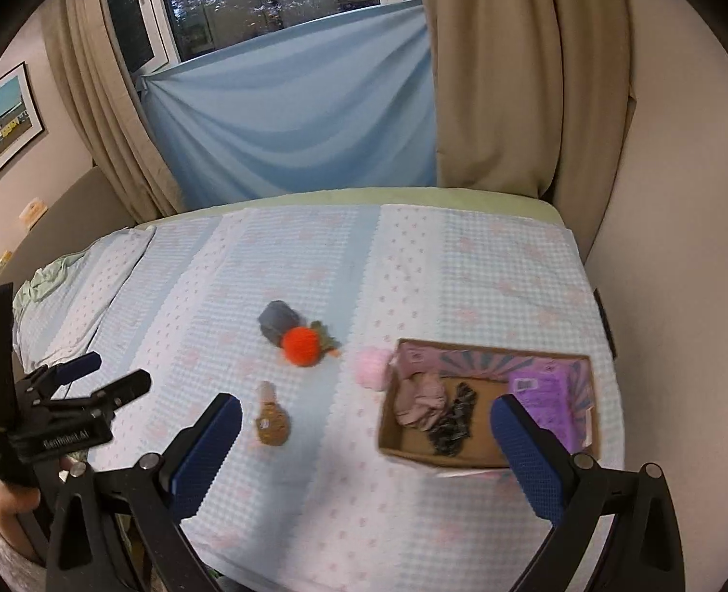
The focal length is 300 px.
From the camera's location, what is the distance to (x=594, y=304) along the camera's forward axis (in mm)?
488

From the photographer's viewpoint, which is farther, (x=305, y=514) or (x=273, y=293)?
(x=273, y=293)

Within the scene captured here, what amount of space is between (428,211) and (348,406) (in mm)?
523

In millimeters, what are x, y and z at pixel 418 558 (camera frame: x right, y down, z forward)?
(76, 356, 282)

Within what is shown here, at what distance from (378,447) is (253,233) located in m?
0.69

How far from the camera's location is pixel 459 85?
23.06 inches

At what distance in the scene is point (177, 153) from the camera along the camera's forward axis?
1039 millimetres

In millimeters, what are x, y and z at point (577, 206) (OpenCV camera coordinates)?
(621, -271, 676)

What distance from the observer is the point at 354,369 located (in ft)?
1.66

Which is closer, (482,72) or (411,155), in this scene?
(482,72)

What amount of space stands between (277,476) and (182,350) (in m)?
0.38

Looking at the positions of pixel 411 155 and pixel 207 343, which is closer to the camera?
pixel 207 343

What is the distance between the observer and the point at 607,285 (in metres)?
0.64

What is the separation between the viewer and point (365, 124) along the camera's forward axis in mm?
898

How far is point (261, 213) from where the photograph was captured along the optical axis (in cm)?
87.7

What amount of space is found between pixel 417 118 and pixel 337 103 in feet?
0.89

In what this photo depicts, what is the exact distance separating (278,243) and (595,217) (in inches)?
36.15

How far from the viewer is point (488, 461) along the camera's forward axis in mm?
286

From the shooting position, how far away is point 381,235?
0.71 meters

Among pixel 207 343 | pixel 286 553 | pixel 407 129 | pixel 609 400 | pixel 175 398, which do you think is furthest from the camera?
pixel 407 129

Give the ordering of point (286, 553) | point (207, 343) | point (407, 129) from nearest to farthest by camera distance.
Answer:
point (286, 553) < point (207, 343) < point (407, 129)

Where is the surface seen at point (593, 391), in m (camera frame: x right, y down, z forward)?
(0.317, 0.125, 0.302)

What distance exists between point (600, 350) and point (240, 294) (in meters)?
0.79
